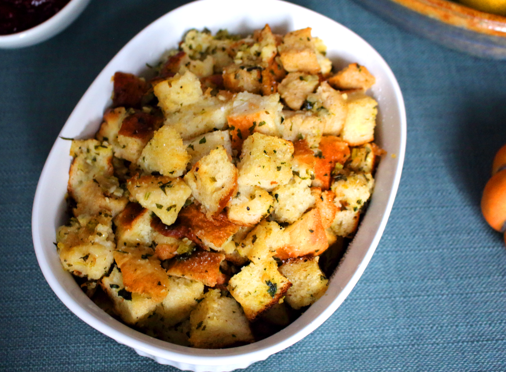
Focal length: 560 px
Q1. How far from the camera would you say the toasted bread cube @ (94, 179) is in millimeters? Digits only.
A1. 301

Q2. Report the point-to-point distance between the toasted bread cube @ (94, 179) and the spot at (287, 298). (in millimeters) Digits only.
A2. 122

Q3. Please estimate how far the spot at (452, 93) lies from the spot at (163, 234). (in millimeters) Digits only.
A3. 233

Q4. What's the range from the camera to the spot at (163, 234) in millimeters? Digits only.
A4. 283

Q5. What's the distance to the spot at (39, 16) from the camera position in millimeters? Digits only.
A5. 367

